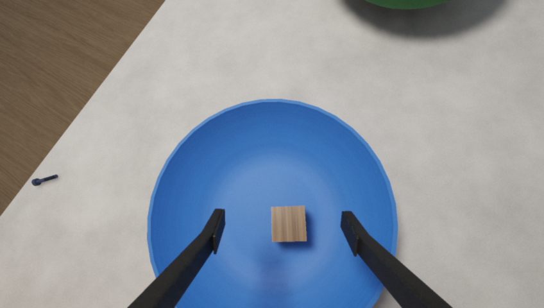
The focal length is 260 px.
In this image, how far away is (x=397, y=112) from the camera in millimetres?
249

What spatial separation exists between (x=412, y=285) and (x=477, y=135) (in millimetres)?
199

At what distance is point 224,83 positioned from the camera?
282 mm

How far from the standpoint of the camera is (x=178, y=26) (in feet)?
1.027

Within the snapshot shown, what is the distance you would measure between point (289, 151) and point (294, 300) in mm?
122

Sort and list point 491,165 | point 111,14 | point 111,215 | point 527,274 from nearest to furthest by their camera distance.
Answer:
1. point 527,274
2. point 491,165
3. point 111,215
4. point 111,14

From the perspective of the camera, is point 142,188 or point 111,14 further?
point 111,14

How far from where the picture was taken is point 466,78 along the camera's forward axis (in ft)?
0.822

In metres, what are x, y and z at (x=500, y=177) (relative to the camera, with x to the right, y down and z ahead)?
(0.192, 0.020, 0.222)

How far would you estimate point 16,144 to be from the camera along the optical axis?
118.3cm

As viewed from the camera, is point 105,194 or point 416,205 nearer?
point 416,205

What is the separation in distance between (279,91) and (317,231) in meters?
0.142

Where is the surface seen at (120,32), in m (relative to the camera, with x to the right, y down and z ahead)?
(-0.745, -0.599, 1.299)

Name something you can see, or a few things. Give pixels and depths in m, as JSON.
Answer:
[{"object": "bolt", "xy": [40, 181], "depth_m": 0.270}, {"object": "block", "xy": [288, 224], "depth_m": 0.203}, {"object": "bowl", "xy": [262, 176], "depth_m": 0.244}]

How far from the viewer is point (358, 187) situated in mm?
215

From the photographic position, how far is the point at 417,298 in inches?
3.71

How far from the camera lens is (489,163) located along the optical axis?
0.226 meters

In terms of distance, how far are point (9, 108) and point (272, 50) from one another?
1.575m
